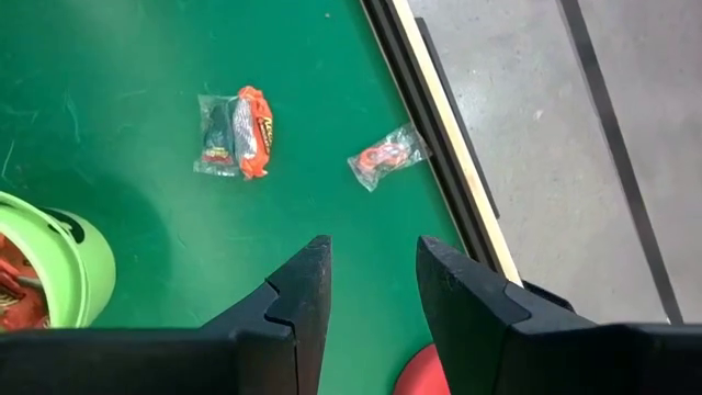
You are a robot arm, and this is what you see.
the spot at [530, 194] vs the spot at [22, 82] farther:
the spot at [530, 194]
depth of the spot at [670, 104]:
143.5 centimetres
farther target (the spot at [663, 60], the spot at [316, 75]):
the spot at [663, 60]
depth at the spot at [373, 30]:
34.2 centimetres
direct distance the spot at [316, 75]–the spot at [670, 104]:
175.3 centimetres
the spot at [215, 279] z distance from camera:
32.1 centimetres
